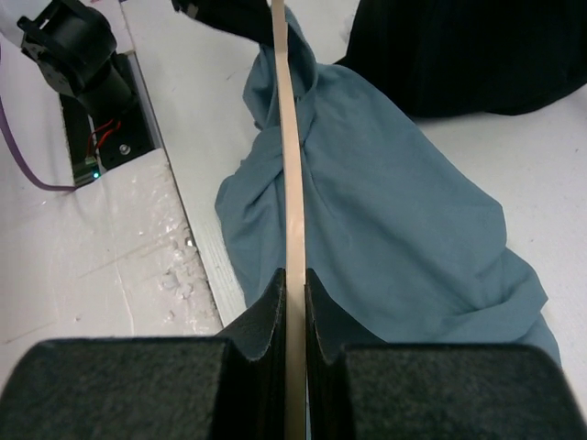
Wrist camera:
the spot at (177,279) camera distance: 0.398 meters
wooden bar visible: yes
